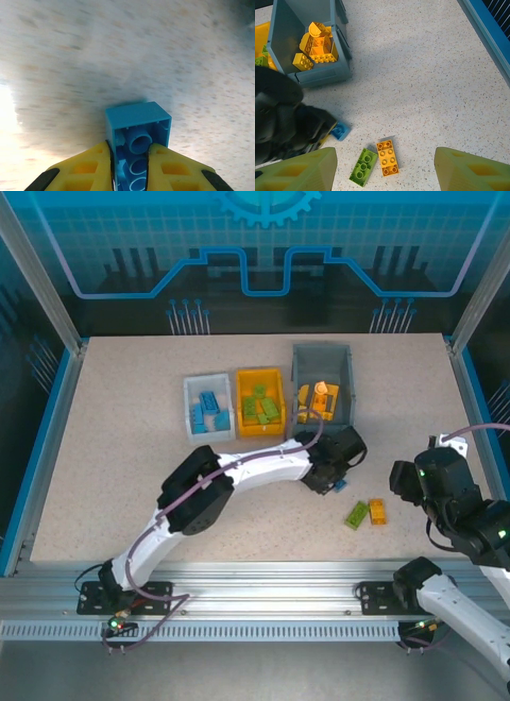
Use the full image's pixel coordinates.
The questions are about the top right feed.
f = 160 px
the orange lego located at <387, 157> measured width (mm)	32
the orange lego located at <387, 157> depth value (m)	0.300
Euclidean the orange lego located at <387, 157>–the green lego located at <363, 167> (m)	0.050
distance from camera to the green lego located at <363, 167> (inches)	11.9
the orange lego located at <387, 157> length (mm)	62
